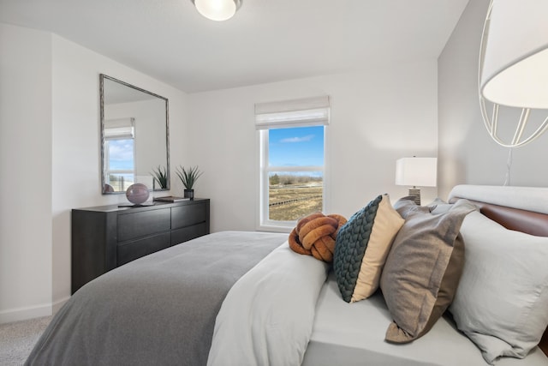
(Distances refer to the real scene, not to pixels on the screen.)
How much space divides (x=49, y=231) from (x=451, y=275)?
116 inches

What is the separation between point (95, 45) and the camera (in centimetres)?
242

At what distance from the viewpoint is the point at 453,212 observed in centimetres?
84

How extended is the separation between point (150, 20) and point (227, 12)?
748mm

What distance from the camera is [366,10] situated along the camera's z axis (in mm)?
1923

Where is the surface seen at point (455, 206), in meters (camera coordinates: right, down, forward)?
(0.84, 0.11, 1.13)

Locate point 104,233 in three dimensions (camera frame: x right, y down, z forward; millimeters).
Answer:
(-1493, 446, 2158)

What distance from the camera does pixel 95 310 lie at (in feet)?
3.42

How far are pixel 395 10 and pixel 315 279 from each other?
211 cm

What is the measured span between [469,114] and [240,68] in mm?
2335

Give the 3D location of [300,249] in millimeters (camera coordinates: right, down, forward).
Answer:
(141, 360, 1316)

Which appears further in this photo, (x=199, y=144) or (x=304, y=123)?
(x=199, y=144)

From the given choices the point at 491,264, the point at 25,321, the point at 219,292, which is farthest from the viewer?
the point at 25,321

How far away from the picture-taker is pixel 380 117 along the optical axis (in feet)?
9.51

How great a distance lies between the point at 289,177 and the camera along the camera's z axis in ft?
11.2

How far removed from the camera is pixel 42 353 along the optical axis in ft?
3.51

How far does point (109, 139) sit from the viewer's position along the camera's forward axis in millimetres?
2689

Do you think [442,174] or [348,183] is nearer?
[442,174]

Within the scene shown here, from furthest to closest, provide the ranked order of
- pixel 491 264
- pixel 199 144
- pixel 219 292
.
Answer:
1. pixel 199 144
2. pixel 219 292
3. pixel 491 264

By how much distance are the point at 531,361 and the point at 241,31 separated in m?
2.60

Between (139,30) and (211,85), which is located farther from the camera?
(211,85)

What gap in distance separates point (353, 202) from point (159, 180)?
2563 mm

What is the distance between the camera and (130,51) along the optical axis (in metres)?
2.54
